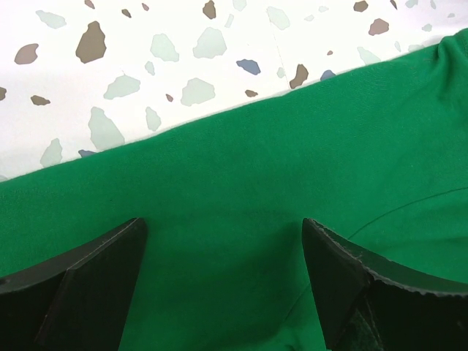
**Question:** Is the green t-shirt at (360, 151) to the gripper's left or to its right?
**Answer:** right

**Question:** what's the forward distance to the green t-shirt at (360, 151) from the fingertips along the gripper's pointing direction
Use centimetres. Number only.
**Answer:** 5.2

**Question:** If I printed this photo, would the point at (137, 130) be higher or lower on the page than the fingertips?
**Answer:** higher

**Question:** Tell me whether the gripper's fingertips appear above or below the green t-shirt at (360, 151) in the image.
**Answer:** below

